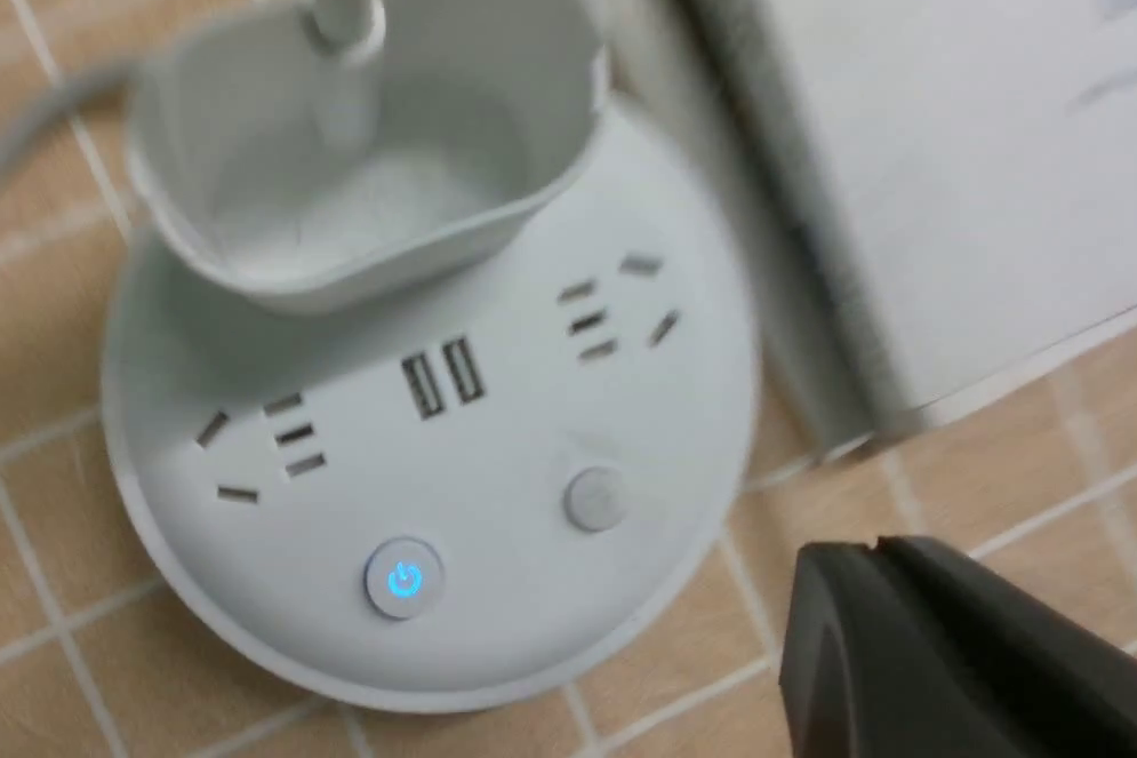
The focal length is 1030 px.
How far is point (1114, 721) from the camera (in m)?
0.07
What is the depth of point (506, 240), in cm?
20.4
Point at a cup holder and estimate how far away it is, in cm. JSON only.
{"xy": [361, 162], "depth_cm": 20.4}
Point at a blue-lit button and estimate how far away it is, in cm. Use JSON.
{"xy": [405, 579], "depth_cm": 21.0}
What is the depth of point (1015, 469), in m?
0.27
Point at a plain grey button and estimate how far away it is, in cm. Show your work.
Position in the image: (597, 497)
Edge pixels: (590, 469), (596, 532)
Apparent span = sqrt((596 - 590)**2 + (532 - 469)**2) = 63 px
Real span ~ 1.3 cm
Depth = focal length * real span / apparent span = 1030 * 1.3 / 63 = 21.3 cm
